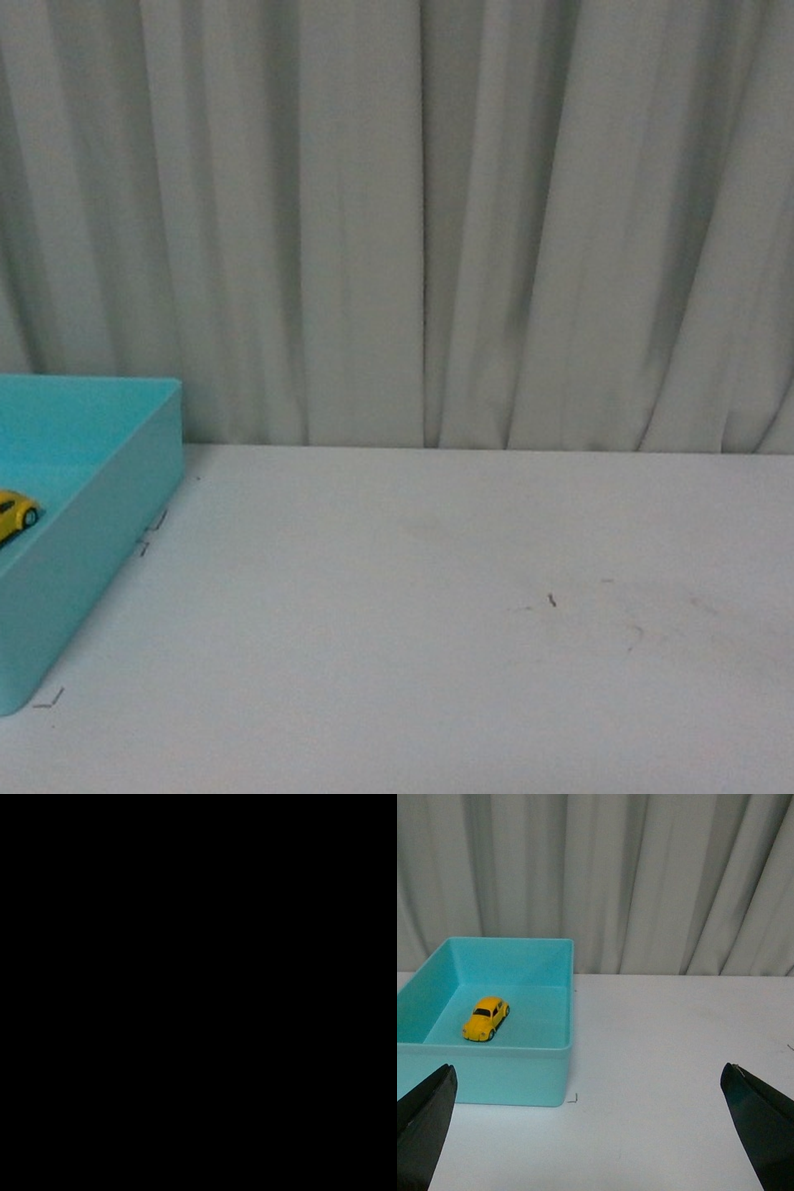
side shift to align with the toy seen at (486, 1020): Left by 11.2 centimetres.
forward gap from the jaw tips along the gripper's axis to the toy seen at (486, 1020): 34.1 centimetres.
